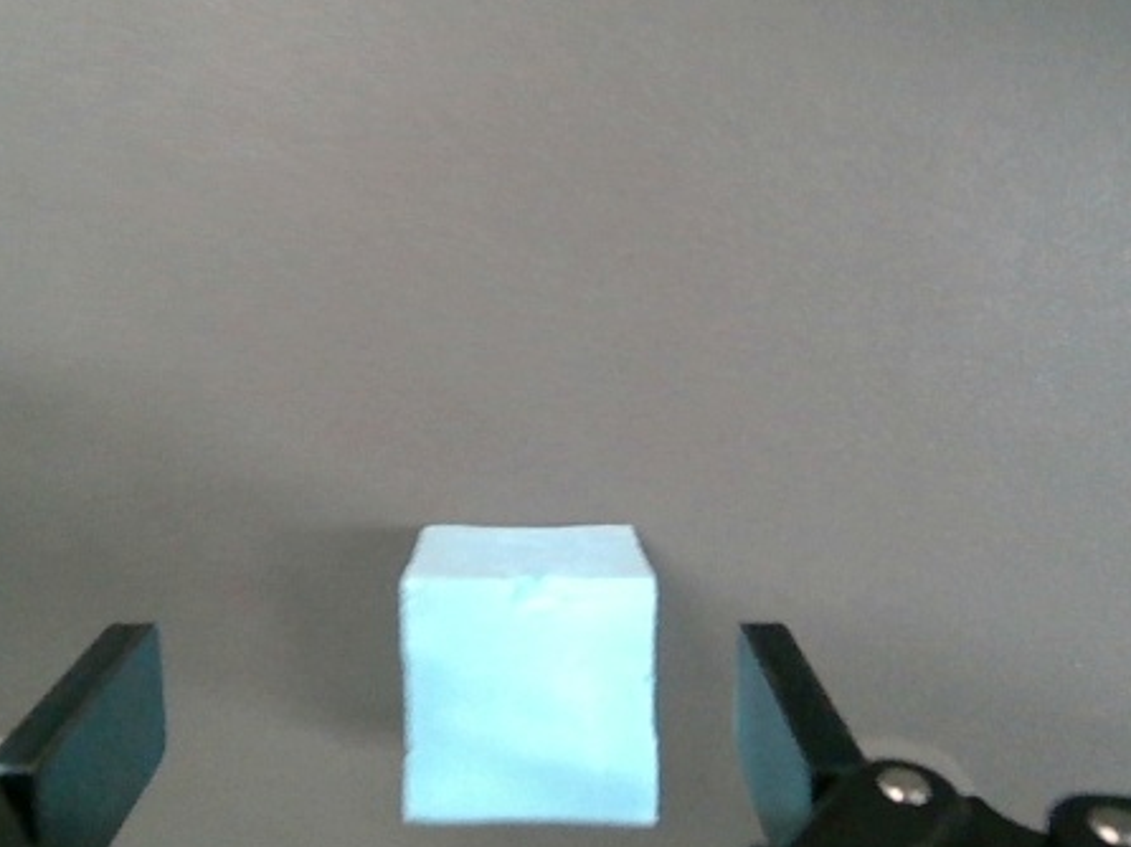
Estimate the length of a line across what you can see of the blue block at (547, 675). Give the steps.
True size ≈ 5.8 cm
Edge pixels: (404, 675), (652, 675)
Size in pixels = 652 - 404 = 248 px
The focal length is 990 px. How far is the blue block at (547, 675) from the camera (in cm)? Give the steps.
Distance from the camera = focal length * true size / size in pixels = 990 * 5.8 / 248 = 23.2 cm
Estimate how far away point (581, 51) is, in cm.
28.5
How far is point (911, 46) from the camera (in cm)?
28.5
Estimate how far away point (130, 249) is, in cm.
28.5
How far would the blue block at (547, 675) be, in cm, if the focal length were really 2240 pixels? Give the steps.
Distance from the camera = focal length * true size / size in pixels = 2240 * 5.8 / 248 = 52.4 cm
